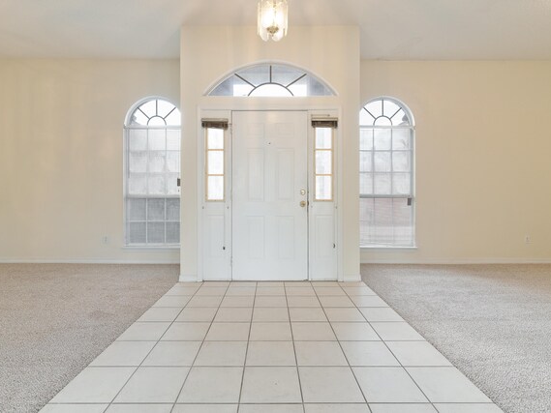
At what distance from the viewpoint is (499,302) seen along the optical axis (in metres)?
3.45

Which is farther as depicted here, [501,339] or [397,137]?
[397,137]

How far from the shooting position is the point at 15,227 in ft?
17.3

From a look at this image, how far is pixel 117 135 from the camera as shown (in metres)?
5.30

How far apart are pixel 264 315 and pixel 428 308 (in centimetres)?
157

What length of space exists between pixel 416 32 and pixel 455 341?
3.84m

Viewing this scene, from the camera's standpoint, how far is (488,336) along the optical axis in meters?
2.59

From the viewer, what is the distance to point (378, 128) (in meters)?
5.45

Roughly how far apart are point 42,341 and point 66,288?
1.62 meters

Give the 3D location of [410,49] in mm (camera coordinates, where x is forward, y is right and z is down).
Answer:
(4973, 1937, -2260)

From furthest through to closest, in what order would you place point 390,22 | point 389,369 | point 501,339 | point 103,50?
1. point 103,50
2. point 390,22
3. point 501,339
4. point 389,369

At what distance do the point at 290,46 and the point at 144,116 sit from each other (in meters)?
2.62

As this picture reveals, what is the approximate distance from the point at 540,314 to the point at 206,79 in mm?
4250

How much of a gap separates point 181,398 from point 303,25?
13.6 ft

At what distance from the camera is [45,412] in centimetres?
161

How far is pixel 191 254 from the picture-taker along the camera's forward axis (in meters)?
4.23

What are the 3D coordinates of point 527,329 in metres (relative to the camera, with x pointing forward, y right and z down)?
(2.73, 1.98, 0.97)

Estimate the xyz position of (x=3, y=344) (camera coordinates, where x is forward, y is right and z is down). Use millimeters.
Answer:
(2369, -1903, 968)

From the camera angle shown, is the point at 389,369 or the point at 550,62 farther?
the point at 550,62

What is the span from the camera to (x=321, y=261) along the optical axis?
4259 mm

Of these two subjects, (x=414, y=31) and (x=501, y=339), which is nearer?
(x=501, y=339)

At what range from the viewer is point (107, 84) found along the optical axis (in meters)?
5.30

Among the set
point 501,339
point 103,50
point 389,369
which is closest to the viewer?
point 389,369
